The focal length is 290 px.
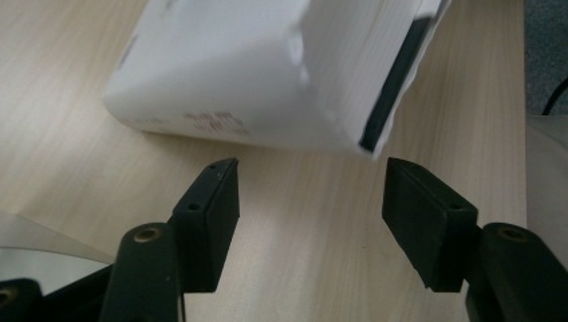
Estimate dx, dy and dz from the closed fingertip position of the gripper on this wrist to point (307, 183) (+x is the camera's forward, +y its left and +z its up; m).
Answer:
(0.082, -0.006, -0.007)

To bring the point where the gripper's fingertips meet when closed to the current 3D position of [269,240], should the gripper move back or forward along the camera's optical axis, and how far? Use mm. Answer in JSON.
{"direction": "forward", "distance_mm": 69}

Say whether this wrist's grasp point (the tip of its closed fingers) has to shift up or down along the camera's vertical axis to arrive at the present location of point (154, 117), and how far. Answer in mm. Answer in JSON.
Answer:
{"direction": "up", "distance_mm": 34}

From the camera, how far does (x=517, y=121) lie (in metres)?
0.193

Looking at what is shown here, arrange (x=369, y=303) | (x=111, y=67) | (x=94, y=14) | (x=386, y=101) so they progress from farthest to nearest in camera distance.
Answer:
(x=94, y=14) > (x=111, y=67) > (x=369, y=303) > (x=386, y=101)

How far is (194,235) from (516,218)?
0.614ft

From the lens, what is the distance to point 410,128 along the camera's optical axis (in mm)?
202

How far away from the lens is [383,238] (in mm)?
175

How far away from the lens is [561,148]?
245mm

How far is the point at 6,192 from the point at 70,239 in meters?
0.078

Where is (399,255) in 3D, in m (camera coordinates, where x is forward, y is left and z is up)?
(0.170, -0.068, -0.055)

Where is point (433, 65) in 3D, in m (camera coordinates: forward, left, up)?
(0.220, -0.114, 0.073)

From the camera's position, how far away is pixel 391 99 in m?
0.089

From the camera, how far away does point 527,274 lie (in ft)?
0.180

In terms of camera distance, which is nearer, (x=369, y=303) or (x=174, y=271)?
(x=174, y=271)

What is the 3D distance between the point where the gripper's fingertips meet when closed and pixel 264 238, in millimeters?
84

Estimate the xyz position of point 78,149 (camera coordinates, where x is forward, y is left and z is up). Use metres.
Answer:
(0.232, 0.166, 0.009)

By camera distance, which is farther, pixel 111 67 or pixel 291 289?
pixel 111 67

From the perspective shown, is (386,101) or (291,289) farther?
(291,289)

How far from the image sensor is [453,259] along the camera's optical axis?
72 millimetres

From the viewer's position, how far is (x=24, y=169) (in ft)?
0.757

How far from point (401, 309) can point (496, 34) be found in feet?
0.709

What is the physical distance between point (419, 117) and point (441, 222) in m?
0.152

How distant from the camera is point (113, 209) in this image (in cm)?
20.6

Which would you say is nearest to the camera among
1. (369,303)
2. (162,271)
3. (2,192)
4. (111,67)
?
(162,271)

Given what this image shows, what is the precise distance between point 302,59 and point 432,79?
0.591ft

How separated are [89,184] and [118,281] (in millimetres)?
202
